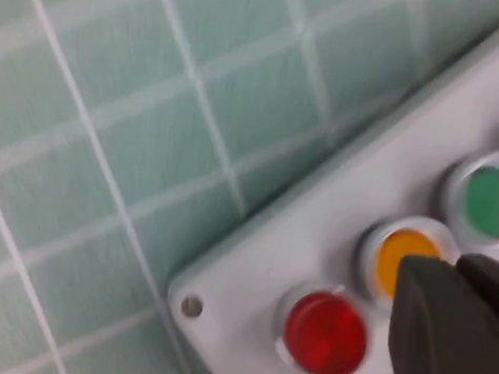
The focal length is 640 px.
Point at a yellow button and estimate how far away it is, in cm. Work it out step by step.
Location: (405, 242)
Opposite edges: (378, 277), (425, 237)
Apparent size = √((425 - 378)² + (277 - 237)²) = 62 px
Real size ≈ 1.9 cm
Depth = focal length · real size / apparent size = 640 · 1.9 / 62 = 19.6 cm
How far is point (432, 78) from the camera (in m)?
0.275
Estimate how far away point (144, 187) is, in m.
0.269
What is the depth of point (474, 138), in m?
0.210
